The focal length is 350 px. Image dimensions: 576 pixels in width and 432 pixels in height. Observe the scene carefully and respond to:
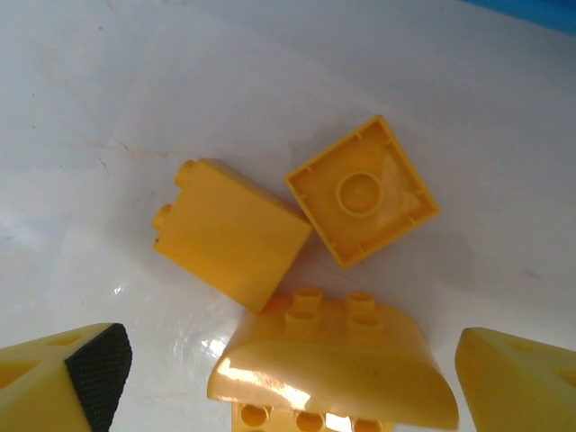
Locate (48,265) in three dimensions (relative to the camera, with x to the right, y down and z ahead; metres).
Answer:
(-0.087, 0.018, 0.129)

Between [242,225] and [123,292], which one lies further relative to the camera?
[123,292]

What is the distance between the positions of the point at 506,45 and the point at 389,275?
0.246ft

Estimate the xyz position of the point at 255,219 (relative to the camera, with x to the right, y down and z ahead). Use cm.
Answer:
(-0.9, 0.1, 10.1)

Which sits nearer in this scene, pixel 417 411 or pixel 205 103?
pixel 417 411

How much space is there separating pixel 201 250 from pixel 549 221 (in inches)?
4.11

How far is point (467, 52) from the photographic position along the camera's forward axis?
0.331 ft

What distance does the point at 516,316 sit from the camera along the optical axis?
11.0 centimetres

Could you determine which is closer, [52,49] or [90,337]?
[90,337]

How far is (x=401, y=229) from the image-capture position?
0.10 m

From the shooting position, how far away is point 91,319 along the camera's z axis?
13.0cm

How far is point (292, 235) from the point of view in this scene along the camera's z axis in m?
0.10

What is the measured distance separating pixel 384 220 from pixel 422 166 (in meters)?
0.02

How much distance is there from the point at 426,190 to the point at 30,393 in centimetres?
9.8

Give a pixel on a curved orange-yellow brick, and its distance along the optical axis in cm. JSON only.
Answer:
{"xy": [333, 369], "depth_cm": 8.9}

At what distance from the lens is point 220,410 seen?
0.13 m

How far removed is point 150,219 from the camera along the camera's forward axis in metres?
0.12

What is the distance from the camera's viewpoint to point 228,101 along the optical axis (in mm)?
111
